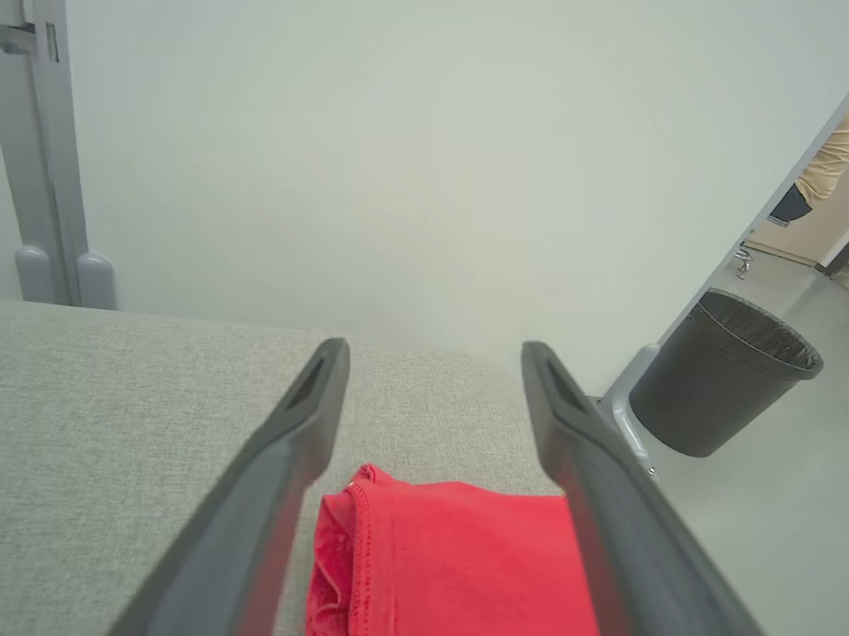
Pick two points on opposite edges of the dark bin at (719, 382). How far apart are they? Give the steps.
True span ≈ 38.7 cm
Endpoints: (668, 445), (774, 317)
Span in the image = √((774 - 668)² + (445 - 317)²) = 166 px
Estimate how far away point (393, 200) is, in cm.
57.9
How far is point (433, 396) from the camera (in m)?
0.365
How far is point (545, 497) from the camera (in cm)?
29.8
